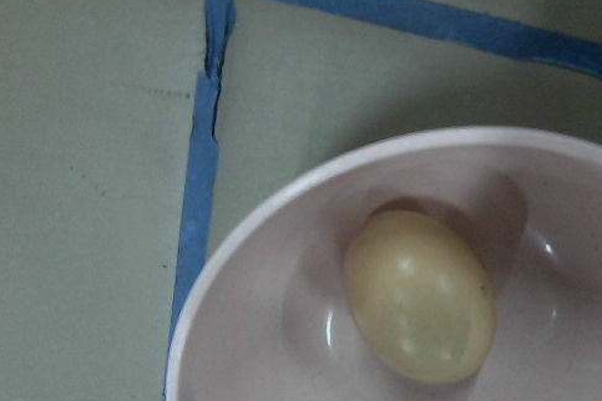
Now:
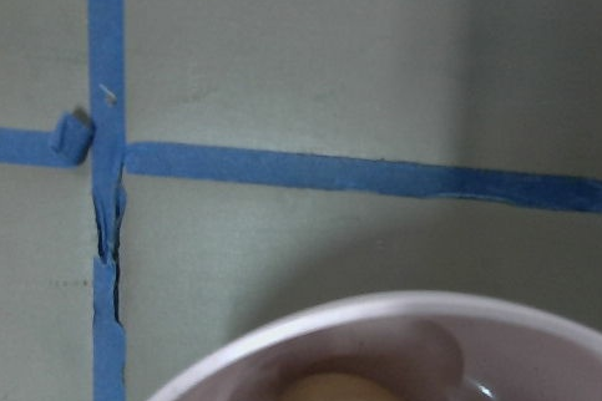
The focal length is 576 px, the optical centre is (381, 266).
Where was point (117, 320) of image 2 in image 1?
[213, 136]
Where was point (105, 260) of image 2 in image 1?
[209, 76]
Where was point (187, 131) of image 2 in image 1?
out of view
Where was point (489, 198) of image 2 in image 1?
[580, 69]
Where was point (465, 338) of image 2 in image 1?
[533, 197]
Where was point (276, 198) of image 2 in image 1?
[378, 38]
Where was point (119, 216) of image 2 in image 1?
[227, 33]
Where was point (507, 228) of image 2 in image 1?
[591, 101]
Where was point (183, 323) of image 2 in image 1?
[274, 147]
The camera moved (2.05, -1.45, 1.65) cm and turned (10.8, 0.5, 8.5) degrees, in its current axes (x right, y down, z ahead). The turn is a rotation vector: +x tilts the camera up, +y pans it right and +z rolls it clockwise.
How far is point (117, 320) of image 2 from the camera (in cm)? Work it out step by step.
In image 1: (213, 136)
Lens distortion: small
Corrected for the turn = (213, 136) rotated by (-10.8, -0.5, -8.5) degrees = (202, 272)
Parallax in x = 202 − 117 = 85 px
Pixels from centre = 202 − 381 = -179 px
Depth = (focal length × move right − pixels from centre × move ahead) / parallax = (576 × 2.05 − (-179) × 1.65) / 85 = (1180.8 − (-295.35)) / 85 = 1476.15 / 85 = 17.4 cm
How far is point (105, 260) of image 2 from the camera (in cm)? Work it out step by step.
In image 1: (209, 76)
Lens distortion: small
Corrected for the turn = (209, 76) rotated by (-10.8, -0.5, -8.5) degrees = (193, 216)
Parallax in x = 193 − 105 = 88 px
Pixels from centre = 193 − 381 = -188 px
Depth = (focal length × move right − pixels from centre × move ahead) / parallax = (576 × 2.05 − (-188) × 1.65) / 88 = (1180.8 − (-310.2)) / 88 = 1491 / 88 = 16.9 cm
